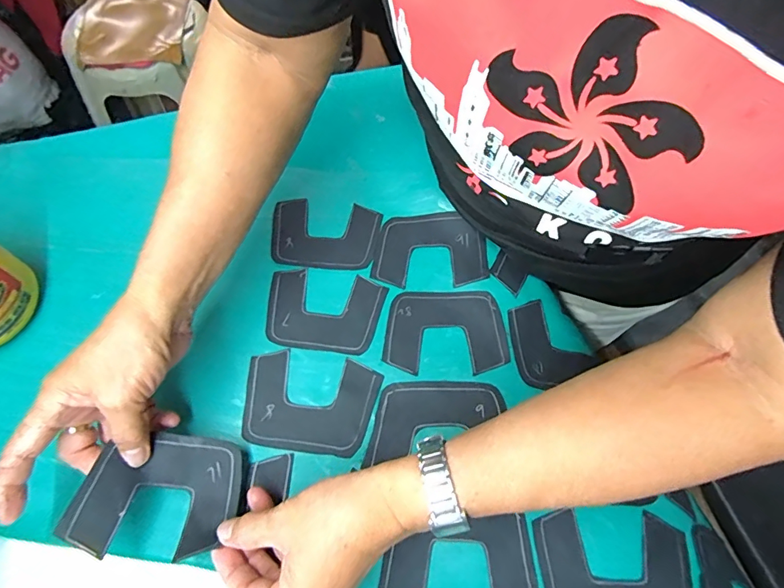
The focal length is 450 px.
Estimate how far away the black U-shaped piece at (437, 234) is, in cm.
43.4
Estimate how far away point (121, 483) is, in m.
0.306
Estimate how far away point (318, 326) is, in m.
0.403
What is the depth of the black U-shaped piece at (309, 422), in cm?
36.6
